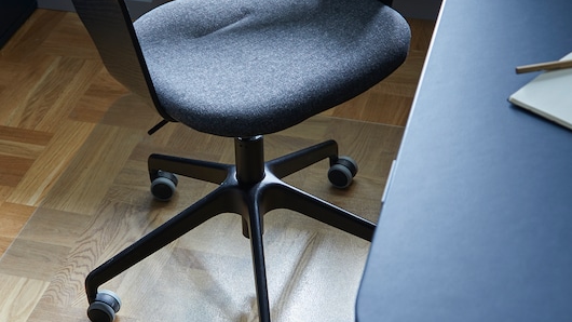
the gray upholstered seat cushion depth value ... 2.35 metres
